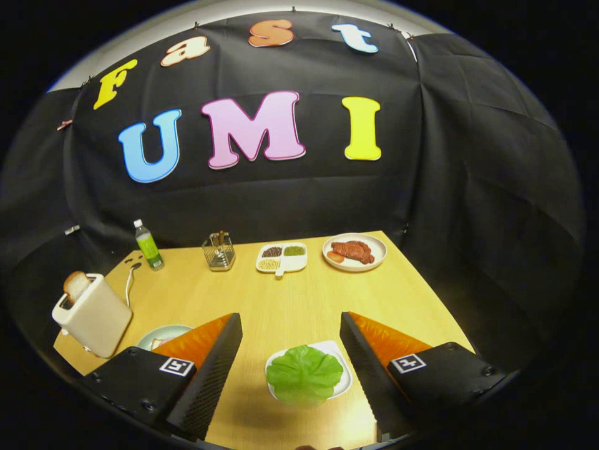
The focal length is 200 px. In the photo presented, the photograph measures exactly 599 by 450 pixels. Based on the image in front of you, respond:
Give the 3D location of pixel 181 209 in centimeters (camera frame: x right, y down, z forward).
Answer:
(-48.4, -7.7, 74.6)

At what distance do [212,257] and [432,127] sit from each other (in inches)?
42.15

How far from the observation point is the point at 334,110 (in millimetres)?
650

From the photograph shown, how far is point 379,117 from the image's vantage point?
67.6 cm

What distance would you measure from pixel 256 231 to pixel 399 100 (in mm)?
909

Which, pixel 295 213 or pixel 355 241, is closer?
pixel 355 241

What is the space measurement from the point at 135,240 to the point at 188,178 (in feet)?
1.64

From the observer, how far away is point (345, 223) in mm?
844

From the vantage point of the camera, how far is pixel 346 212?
0.82 meters

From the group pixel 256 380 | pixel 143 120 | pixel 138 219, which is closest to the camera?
pixel 256 380

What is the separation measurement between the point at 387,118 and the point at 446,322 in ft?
2.72

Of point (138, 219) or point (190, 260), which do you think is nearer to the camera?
point (190, 260)

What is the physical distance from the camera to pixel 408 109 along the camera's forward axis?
0.67 metres

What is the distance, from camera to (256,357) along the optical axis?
0.30 m

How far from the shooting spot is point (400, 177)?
0.80 m

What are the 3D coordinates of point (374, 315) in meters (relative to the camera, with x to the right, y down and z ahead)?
(0.162, 0.219, 0.378)

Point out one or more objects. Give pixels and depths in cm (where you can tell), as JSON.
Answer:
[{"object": "bottle", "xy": [148, 245], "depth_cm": 58.0}, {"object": "wire holder", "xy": [219, 251]}, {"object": "small white tray", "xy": [342, 381], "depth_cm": 22.2}, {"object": "divided dish", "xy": [281, 258], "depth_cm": 61.8}, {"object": "desk", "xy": [276, 299], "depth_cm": 46.6}, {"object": "toaster", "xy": [93, 316]}]

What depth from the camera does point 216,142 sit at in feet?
2.13
